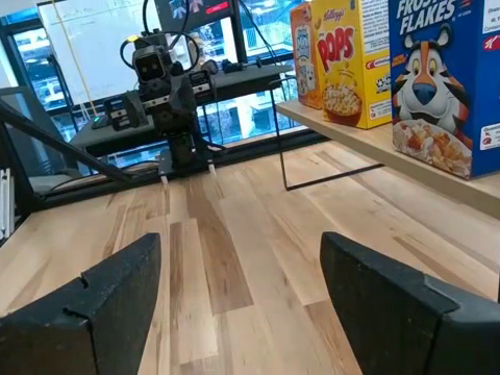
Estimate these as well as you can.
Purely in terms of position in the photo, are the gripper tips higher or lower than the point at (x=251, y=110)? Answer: Lower
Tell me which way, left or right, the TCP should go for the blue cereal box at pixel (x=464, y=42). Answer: Right
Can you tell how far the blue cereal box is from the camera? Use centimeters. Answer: 16.2 centimeters
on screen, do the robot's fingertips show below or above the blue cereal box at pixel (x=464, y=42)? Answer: Below
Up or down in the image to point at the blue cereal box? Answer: Up
